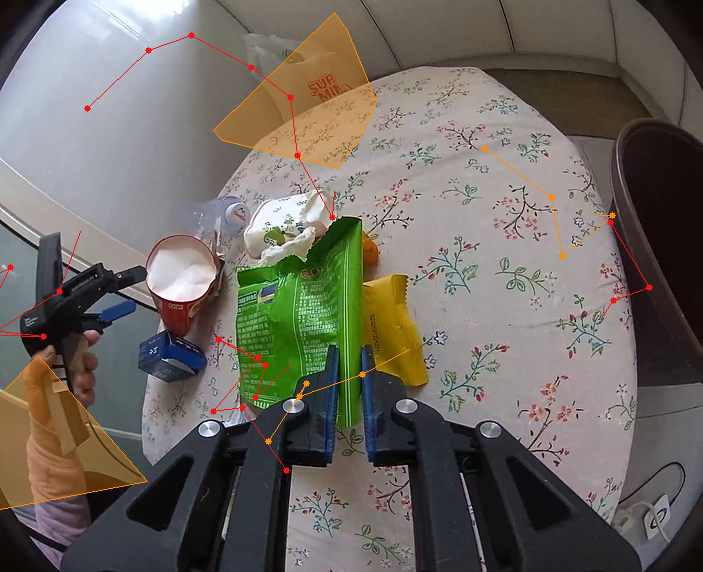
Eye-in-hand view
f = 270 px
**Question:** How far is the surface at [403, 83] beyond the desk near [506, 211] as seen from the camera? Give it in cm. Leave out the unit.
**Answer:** 14.6

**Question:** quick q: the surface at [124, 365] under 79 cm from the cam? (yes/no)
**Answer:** Yes.

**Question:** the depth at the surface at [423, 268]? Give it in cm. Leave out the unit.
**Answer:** 20.2

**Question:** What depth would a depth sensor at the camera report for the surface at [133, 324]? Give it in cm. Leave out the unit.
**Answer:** 39.2

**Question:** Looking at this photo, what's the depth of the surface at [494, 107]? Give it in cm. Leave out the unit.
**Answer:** 22.7

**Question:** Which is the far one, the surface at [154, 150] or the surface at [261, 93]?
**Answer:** surface at [261, 93]

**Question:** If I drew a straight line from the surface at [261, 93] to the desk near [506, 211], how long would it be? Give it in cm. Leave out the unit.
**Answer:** 87.9

